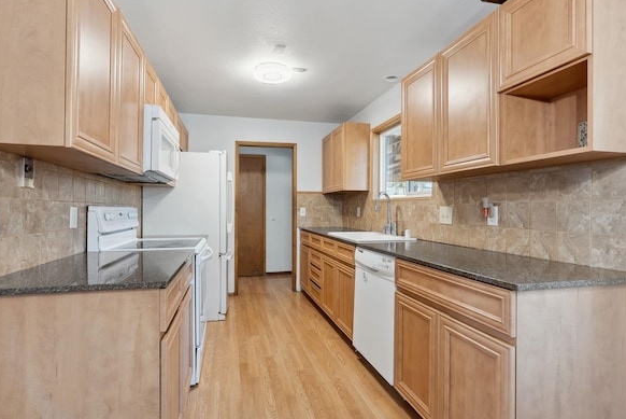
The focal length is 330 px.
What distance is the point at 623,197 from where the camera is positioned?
4.65 feet

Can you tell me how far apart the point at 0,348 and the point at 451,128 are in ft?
7.37

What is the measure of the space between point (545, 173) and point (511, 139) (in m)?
0.27

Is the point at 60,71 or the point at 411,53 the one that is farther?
the point at 411,53

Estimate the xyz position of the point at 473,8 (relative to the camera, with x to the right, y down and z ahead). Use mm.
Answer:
(960, -1205, 2031)

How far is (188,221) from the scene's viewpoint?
315 centimetres

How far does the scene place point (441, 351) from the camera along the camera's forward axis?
5.13 ft

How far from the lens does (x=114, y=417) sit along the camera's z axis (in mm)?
1155

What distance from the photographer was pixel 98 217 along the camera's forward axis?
6.51 ft

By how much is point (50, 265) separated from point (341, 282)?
2096 millimetres

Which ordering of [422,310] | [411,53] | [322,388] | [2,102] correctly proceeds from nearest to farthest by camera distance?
[2,102]
[422,310]
[322,388]
[411,53]

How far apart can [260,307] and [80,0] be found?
10.5 ft

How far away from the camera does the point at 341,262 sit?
2952mm

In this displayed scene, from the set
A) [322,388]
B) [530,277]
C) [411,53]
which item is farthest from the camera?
[411,53]

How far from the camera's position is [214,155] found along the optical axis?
3217 millimetres

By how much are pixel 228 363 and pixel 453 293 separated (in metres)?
1.72

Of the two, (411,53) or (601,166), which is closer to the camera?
(601,166)

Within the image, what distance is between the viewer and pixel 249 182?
216 inches

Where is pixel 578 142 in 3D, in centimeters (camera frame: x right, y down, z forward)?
(128, -32, 165)

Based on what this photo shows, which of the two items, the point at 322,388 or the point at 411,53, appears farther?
the point at 411,53

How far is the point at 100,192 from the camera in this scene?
219 cm

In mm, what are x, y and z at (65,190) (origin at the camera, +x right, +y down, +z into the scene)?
(-1307, -102, 1718)

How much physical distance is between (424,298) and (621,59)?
4.10 feet
